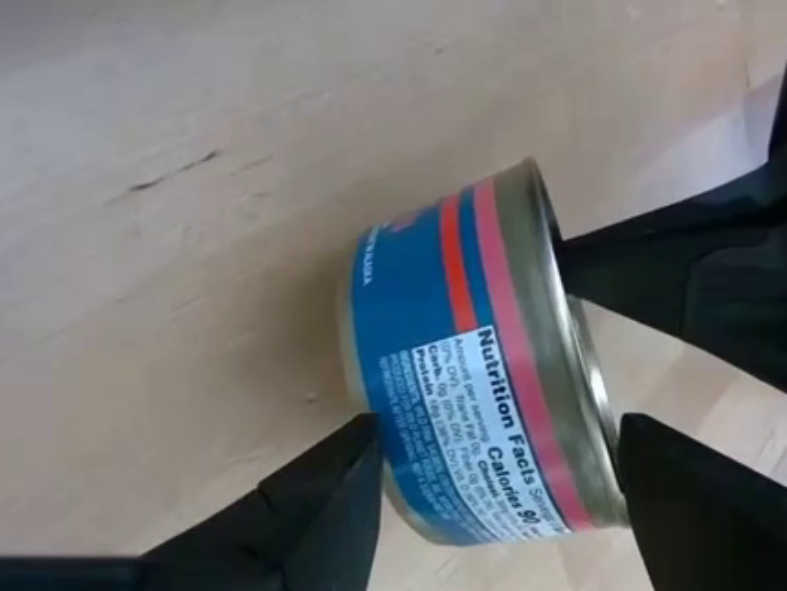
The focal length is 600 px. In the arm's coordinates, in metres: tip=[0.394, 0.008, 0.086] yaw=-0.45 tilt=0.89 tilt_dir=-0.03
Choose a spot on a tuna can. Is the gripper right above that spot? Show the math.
Tuna can: pixel (474, 375)
Spot straight below the gripper: (494, 442)
Gap right in the picture: about -0.003 m
Gap up in the picture: about 0.012 m
Picture right, in the arm's axes = (cos(yaw), sin(yaw)) = (cos(-0.45), sin(-0.45)) = (0.900, -0.435)
Picture up, in the arm's axes = (-sin(yaw), cos(yaw)) = (0.435, 0.900)
Move = gap right * picture right + gap up * picture up = -0.003 * (0.900, -0.435) + 0.012 * (0.435, 0.900) = (0.003, 0.012) m
New position = tip + move = (0.394, 0.008) + (0.003, 0.012) = (0.397, 0.020) m
Length of the move = sqrt(0.003^2 + 0.012^2) = 0.012 m
Lined up (within 0.02 m)? 0.012 < 0.02, so yes
